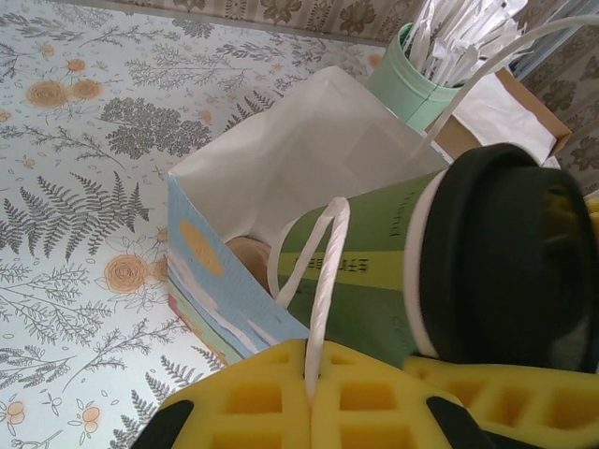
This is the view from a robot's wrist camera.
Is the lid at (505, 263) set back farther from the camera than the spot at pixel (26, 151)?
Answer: Nope
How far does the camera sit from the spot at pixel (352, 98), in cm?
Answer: Approximately 20.5 centimetres.
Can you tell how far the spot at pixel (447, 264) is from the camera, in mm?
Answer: Roughly 94 millimetres.
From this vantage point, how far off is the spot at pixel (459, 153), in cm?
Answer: The camera is 58.5 centimetres from the spot at pixel (459, 153).
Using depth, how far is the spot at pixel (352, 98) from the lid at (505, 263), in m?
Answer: About 0.141 metres apart.
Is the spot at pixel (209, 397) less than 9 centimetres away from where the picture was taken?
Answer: Yep
